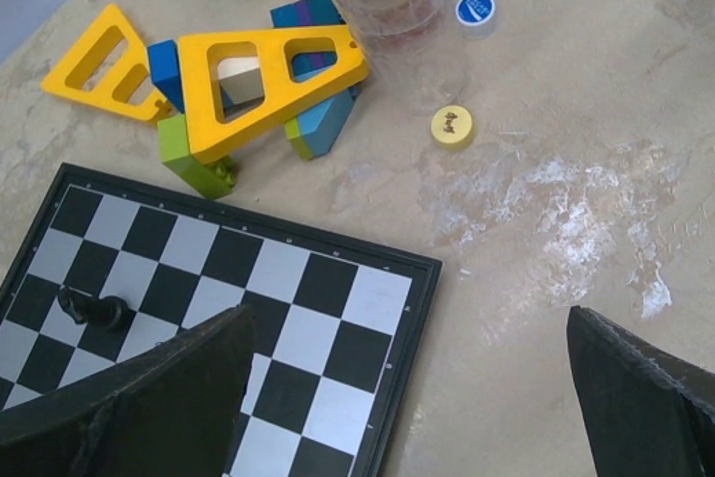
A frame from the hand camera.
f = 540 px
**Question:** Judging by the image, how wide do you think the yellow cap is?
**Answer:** 1.1 inches

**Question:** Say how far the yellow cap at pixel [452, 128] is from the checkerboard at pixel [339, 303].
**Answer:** 5.4 inches

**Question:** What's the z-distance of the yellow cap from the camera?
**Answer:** 14.3 inches

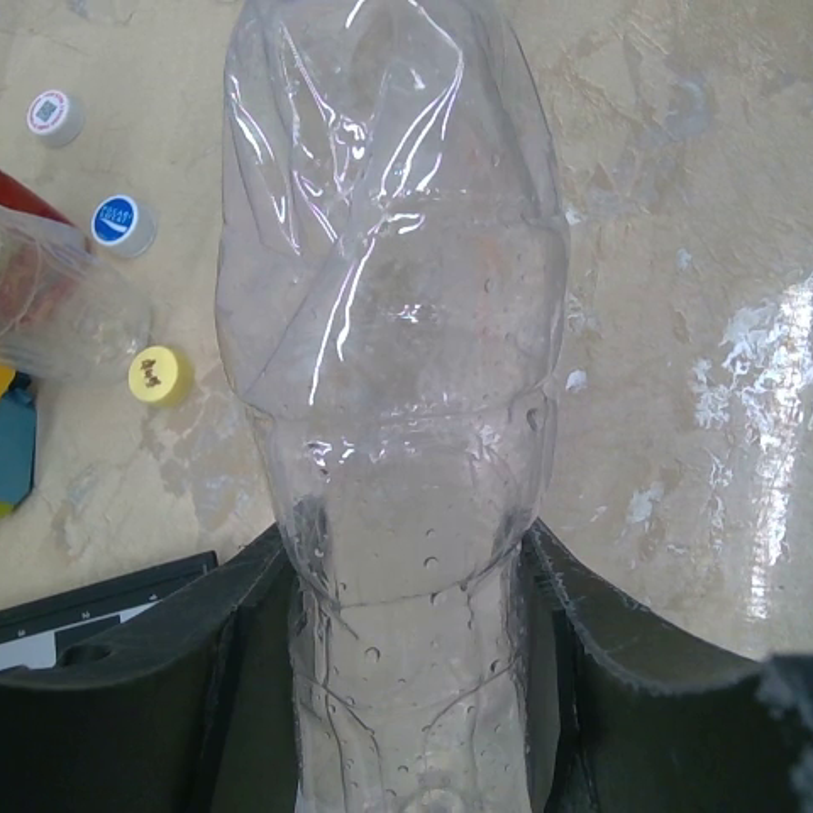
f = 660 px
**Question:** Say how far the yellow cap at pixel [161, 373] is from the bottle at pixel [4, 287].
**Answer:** 3.2 inches

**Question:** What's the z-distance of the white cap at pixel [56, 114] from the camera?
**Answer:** 14.8 inches

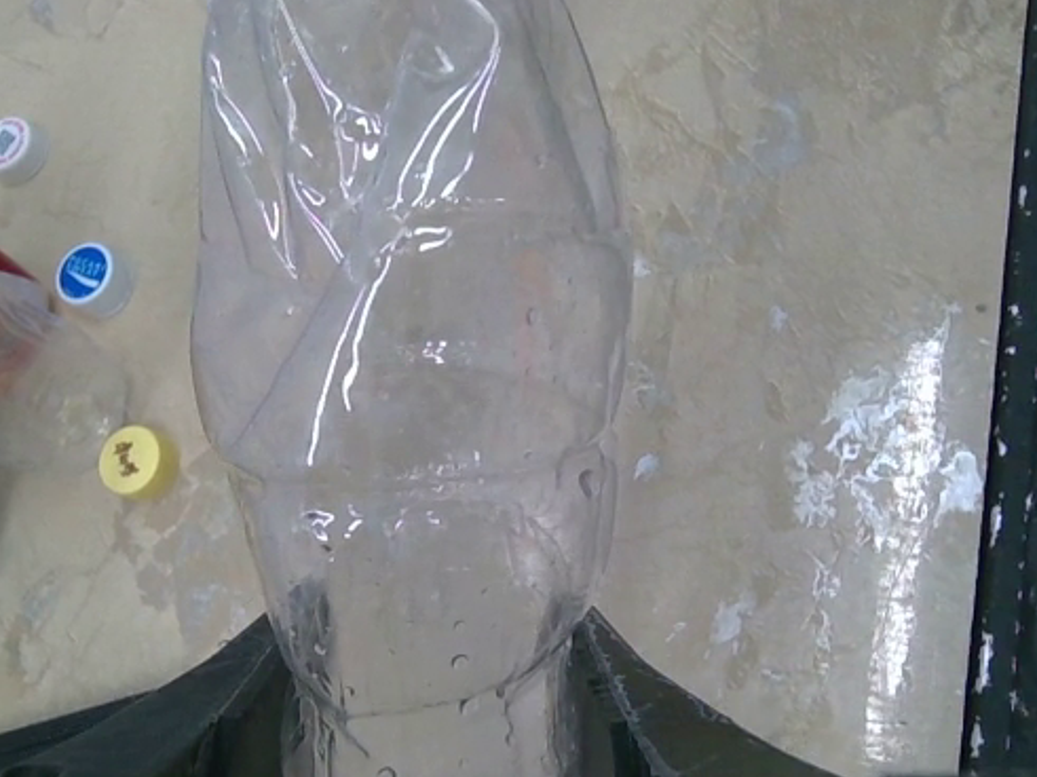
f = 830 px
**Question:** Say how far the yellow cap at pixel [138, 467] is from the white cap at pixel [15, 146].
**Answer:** 7.3 inches

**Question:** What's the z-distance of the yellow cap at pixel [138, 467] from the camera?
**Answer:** 13.0 inches

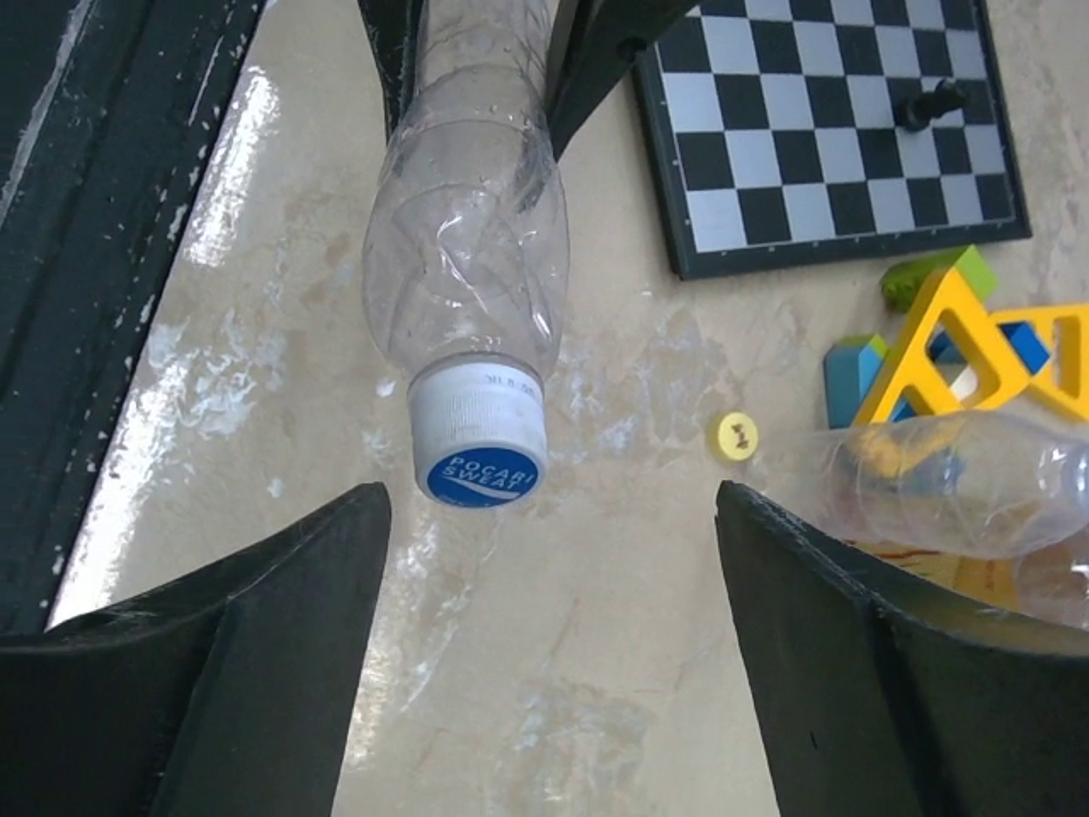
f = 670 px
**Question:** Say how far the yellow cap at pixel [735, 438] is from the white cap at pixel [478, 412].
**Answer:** 11.2 inches

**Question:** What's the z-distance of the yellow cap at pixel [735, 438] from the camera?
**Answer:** 15.7 inches

